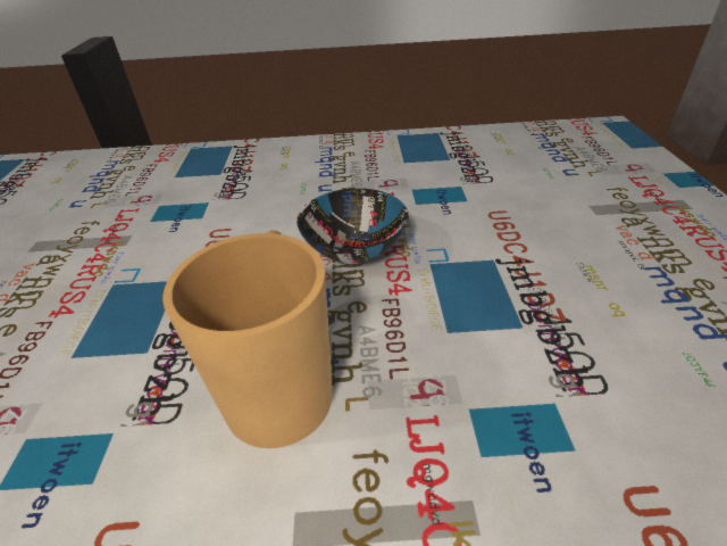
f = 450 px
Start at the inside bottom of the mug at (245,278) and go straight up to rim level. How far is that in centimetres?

9.3

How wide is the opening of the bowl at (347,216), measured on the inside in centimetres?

8.3

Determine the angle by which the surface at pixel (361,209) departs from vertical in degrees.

36

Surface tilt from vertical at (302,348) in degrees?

3

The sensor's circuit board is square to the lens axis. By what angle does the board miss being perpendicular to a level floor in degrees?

40

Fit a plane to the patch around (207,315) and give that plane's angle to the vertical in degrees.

3

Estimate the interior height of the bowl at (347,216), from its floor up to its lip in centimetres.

3.4

